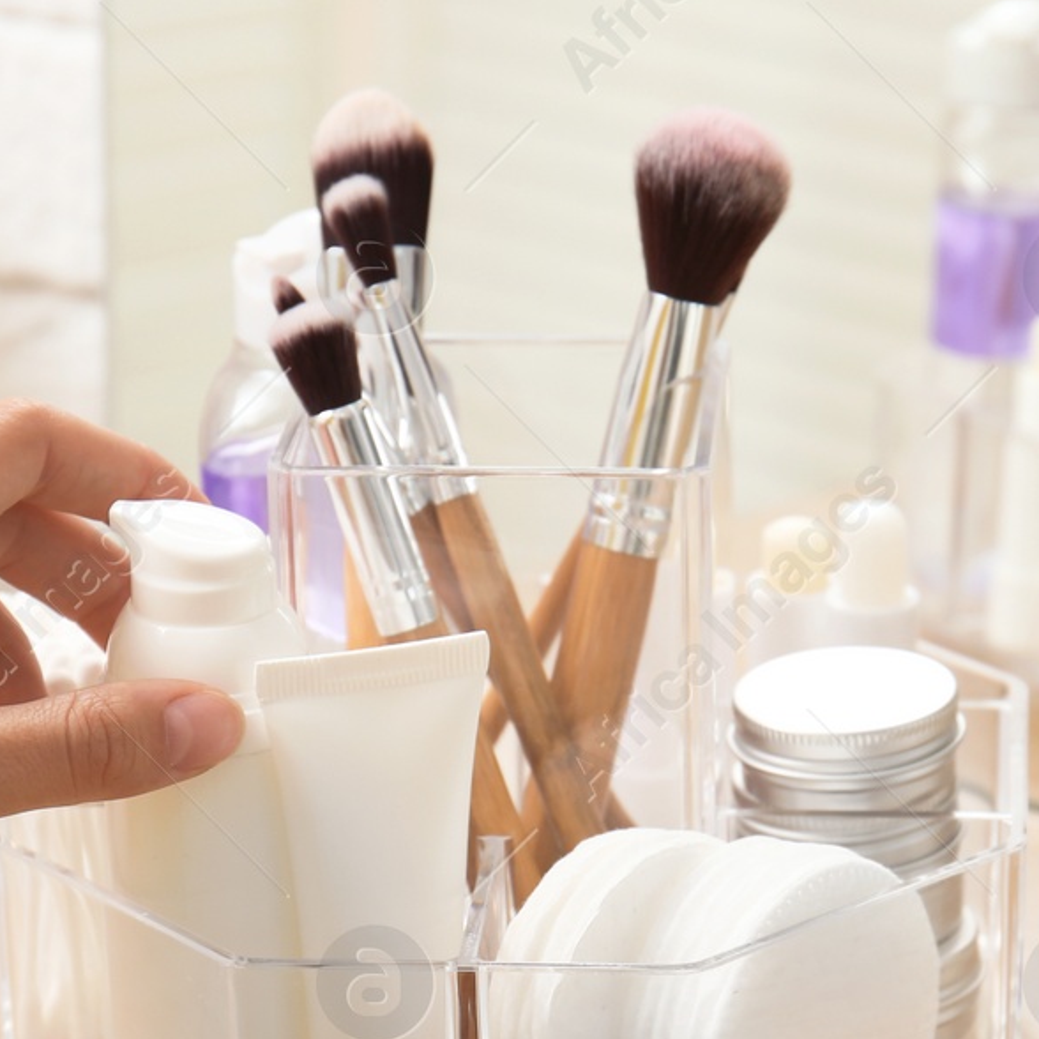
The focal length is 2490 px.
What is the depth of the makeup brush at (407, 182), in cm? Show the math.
Edge pixels: (360, 90), (416, 319)
Physical size across the view ≈ 5.0 cm
Apparent size = √((416 - 360)² + (319 - 90)²) = 236 px
Depth = focal length · physical size / apparent size = 2490 · 5.0 / 236 = 52.8 cm
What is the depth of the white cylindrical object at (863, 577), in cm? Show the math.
Edge pixels: (864, 501), (864, 645)
Physical size across the view ≈ 3.6 cm
Apparent size = 645 - 501 = 144 px
Depth = focal length · physical size / apparent size = 2490 · 3.6 / 144 = 62.2 cm
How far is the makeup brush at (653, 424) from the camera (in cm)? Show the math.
Edge pixels: (743, 120), (568, 732)
Physical size across the view ≈ 13.2 cm
Apparent size = √((743 - 568)² + (732 - 120)²) = 637 px
Depth = focal length · physical size / apparent size = 2490 · 13.2 / 637 = 51.6 cm
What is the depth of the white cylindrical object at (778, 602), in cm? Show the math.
Edge pixels: (788, 514), (764, 662)
Physical size across the view ≈ 3.8 cm
Apparent size = √((788 - 764)² + (662 - 514)²) = 150 px
Depth = focal length · physical size / apparent size = 2490 · 3.8 / 150 = 63.1 cm
